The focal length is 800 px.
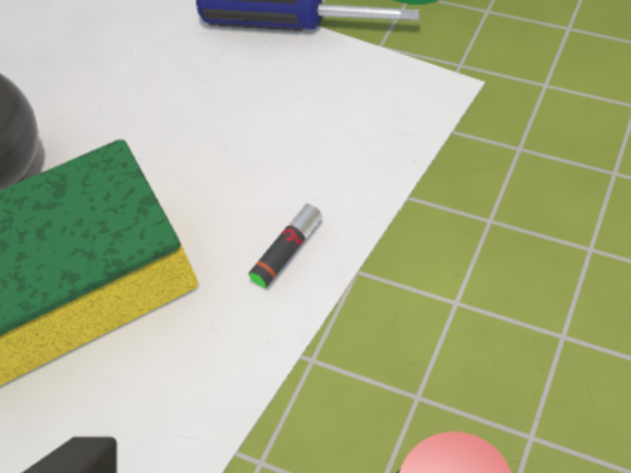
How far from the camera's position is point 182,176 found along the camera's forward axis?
40.3 cm

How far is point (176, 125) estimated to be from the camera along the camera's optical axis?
0.42m

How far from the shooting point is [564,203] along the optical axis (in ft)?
1.20

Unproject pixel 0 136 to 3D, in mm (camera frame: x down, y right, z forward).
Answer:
(-45, -140, 373)

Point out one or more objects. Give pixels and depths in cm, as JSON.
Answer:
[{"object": "screwdriver", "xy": [278, 7], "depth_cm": 44.2}, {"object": "battery", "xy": [285, 245], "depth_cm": 35.9}, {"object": "sponge", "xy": [36, 269], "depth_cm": 33.4}]

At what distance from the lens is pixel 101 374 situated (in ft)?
1.13

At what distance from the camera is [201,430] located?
0.32 meters

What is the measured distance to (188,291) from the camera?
360 millimetres

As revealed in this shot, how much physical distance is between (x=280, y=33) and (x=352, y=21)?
0.04m

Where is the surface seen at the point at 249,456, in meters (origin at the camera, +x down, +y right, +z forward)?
(0.086, -0.026, 0.315)

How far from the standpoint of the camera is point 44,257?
33.7 cm

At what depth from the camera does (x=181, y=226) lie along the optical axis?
15.16 inches
